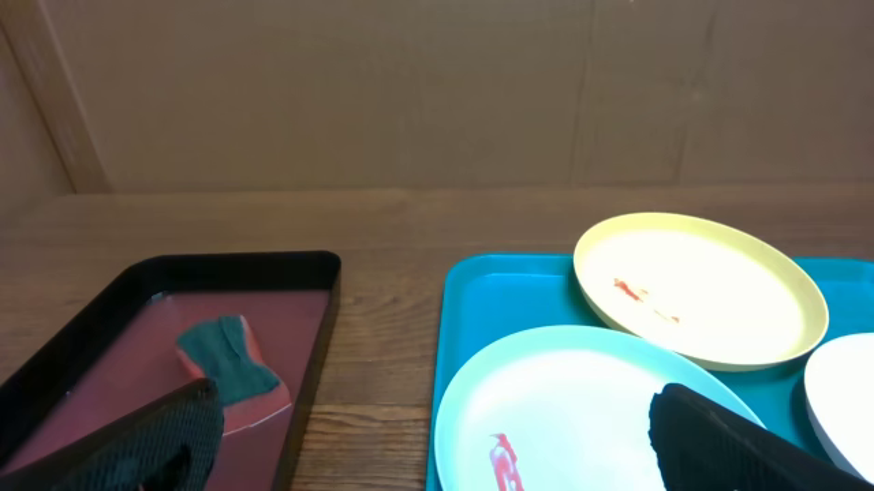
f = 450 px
(1) Seen from the wrist camera, if a straight sideways move brings the gripper against the sponge, which side of the sponge, right or left, gets touched?
Options: right | left
Solution: right
(2) To spot the plate at (687, 284) near the beginning of an edge-to-edge sweep of the photo, should the sweep begin at the right or left edge?
Options: right | left
Solution: right
(3) In a per-half count of items, which half's total, right or left, does the plate at (687, 284) add to?
Options: left | right
Solution: right
(4) To keep the sponge in view, which half of the photo should you cover, the right or left?
Options: right | left
Solution: right
